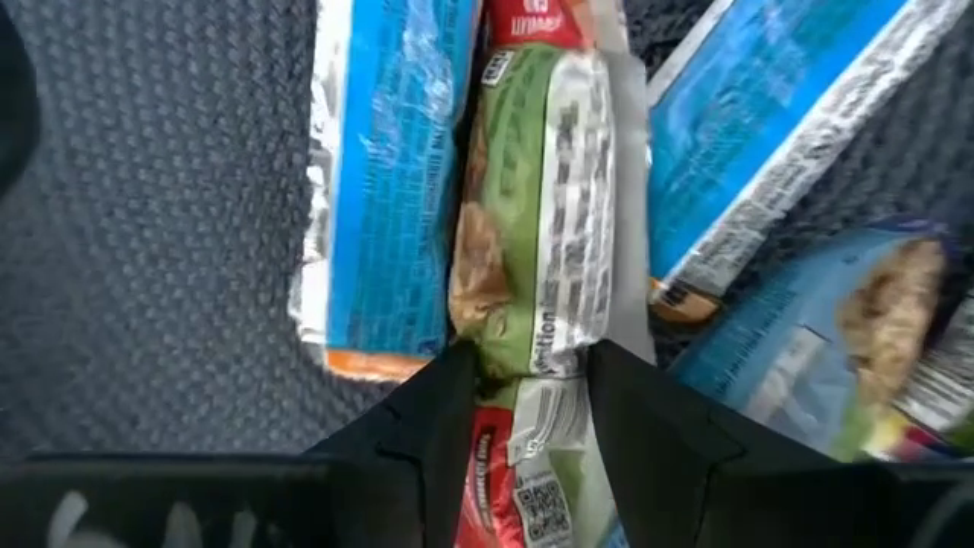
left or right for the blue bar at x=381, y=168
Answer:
Easy: left.
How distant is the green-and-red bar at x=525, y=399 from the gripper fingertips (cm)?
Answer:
It measures 1.4 cm.
